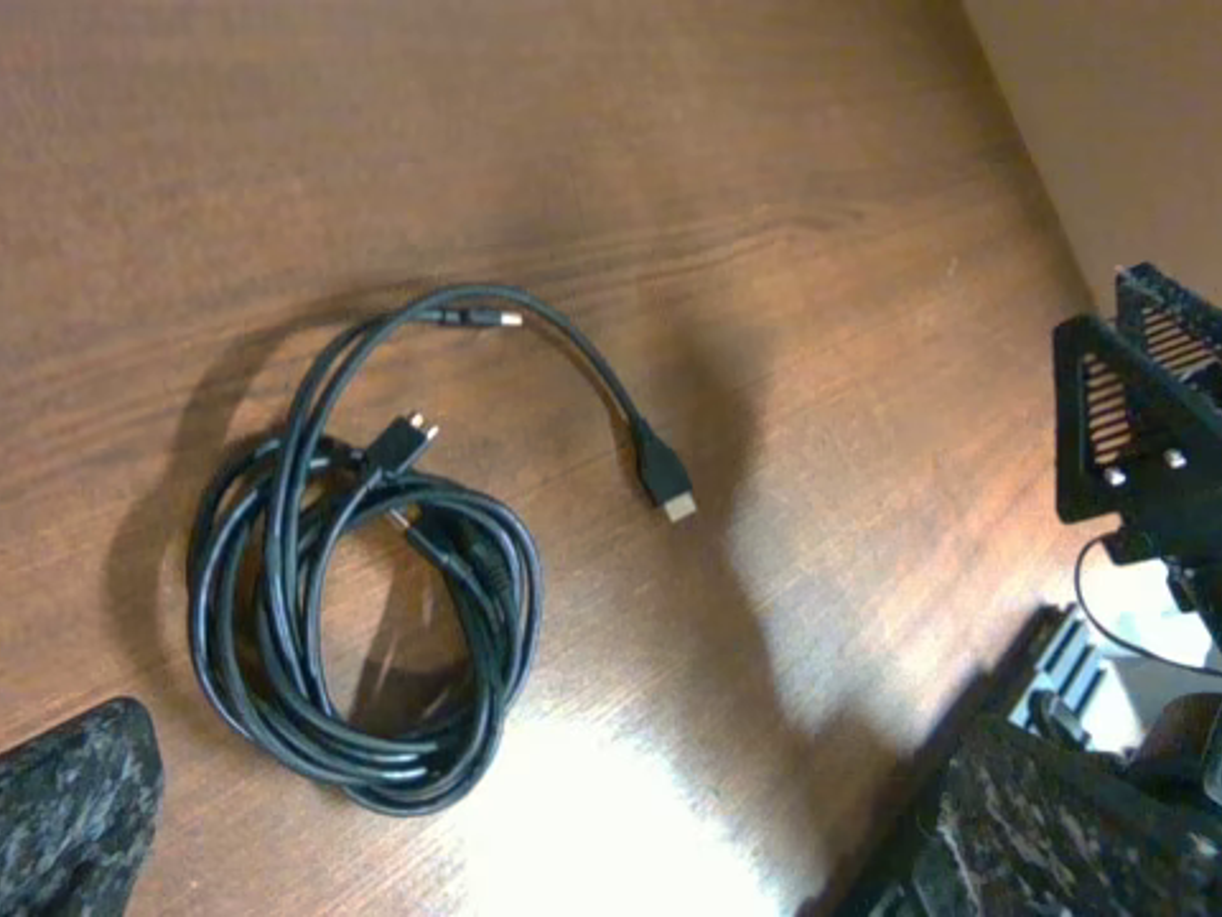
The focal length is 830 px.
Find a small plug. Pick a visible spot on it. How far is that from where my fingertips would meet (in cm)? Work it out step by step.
Where the fingertips would meet: pixel (564, 752), depth ≈ 9.5 cm
Small plug: pixel (663, 475), depth ≈ 39.7 cm
Forward = object depth - fingertip depth = 39.7 - 9.5 = 30.2 cm
Right of the fingertips ≈ 4.4 cm
Down from the fingertips ≈ -2.7 cm
Distance = sqrt(forward^2 + right^2 + down^2) = sqrt(30.2^2 + 4.4^2 + (-2.7)^2) = 30.6 cm
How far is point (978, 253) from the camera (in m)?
0.70
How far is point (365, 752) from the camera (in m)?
0.27
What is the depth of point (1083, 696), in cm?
57.3
